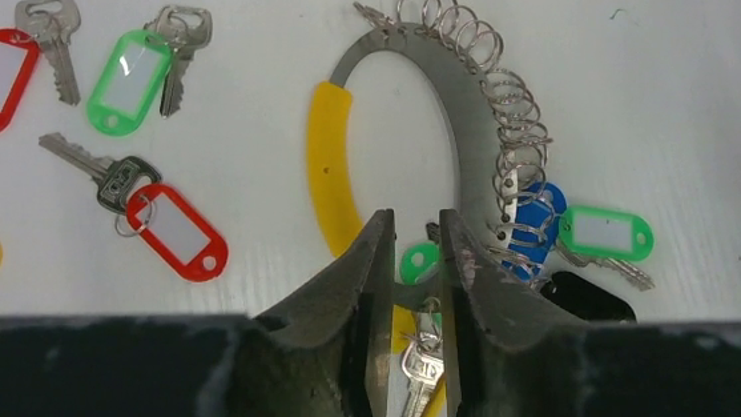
Input: One statement says the red-tagged key at <177, 231> is right of the image centre; another says it is left. Which should be accepted, the second or the first?
Output: the second
Input: Which way should the green-tagged key at <127, 88> slide to get closer to the centre of the photo, left or right?
Output: right
Input: Was the camera aimed too far left to have the green-tagged key at <127, 88> centred?
Output: no
